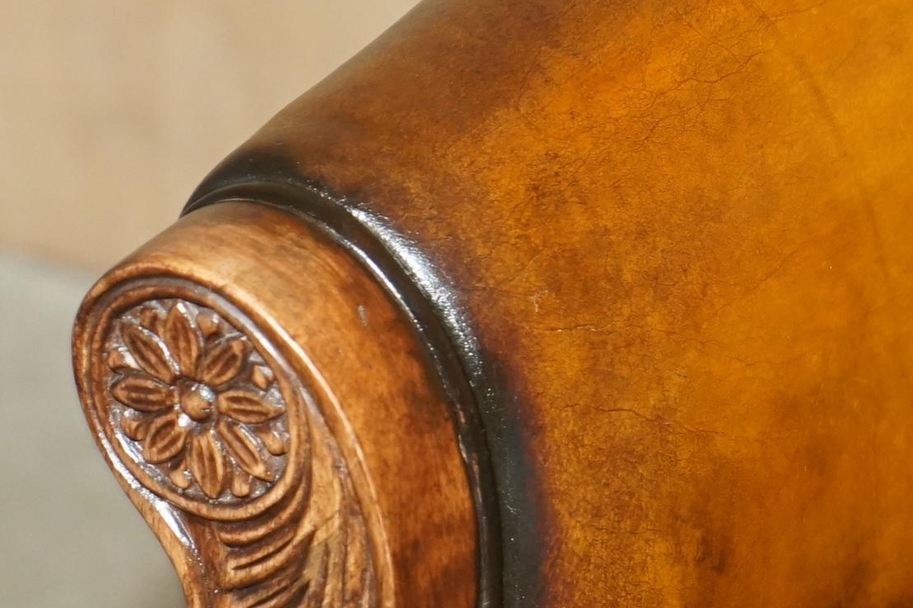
- Say the depth of the carved flower motif located at x=197, y=401.
A. 176 centimeters
B. 122 centimeters
C. 85 centimeters
D. 253 centimeters
- C.
- distance from the carved flower motif located at x=197, y=401 to the spot at pixel x=820, y=330?
A. 34 centimeters
B. 16 centimeters
C. 8 centimeters
D. 73 centimeters
- B.
- distance the spot at pixel x=609, y=282 and the spot at pixel x=651, y=229
A. 3 centimeters
B. 8 centimeters
C. 5 centimeters
D. 2 centimeters
- D.
- 60 centimeters — is the spot at pixel x=651, y=229 closer than that to the camera?
A. No
B. Yes
- A.
- Tell me if the spot at pixel x=711, y=219 is nearer to the camera than 50 centimeters.
A. No
B. Yes
- A.
- How far away from the viewer does the spot at pixel x=609, y=282 sit?
A. 87 centimeters
B. 306 centimeters
C. 574 centimeters
D. 163 centimeters
- A.
